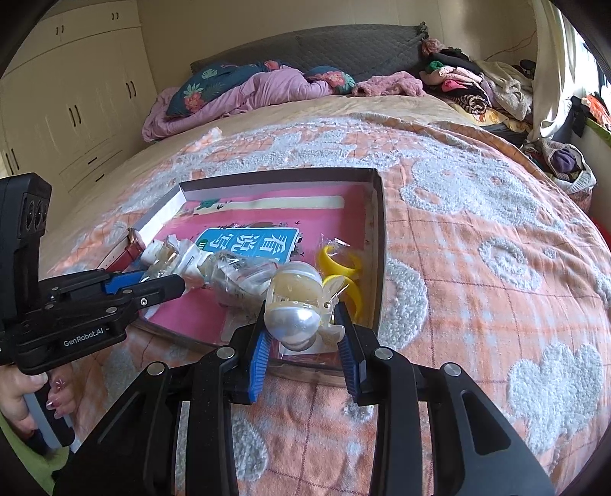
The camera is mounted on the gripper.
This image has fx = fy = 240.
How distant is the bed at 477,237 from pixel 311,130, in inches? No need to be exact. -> About 19 inches.
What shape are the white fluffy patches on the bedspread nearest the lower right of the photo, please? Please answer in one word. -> Heart
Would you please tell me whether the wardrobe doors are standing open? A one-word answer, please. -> No
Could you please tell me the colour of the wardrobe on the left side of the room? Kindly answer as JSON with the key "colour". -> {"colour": "cream"}
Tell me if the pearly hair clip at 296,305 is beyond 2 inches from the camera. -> yes
